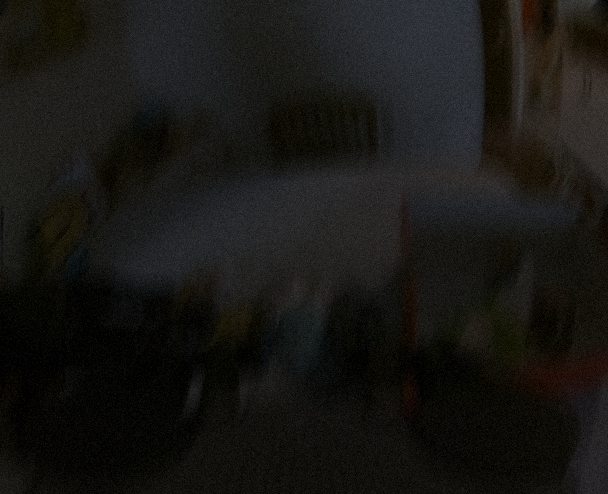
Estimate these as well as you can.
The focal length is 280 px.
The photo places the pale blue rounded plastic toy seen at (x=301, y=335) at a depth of 13.2 centimeters.
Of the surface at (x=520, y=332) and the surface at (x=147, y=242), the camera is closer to the surface at (x=520, y=332).
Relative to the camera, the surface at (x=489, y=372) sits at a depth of 6.1 centimeters.
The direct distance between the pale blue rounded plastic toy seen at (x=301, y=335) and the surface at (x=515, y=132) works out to 322.3 centimeters.
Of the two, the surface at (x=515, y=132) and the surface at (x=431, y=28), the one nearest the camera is the surface at (x=431, y=28).
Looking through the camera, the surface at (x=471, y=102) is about 98.4 centimeters away.
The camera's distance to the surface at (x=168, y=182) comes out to 91.4 centimeters.
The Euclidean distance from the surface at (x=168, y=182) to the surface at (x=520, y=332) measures 104.1 centimeters.
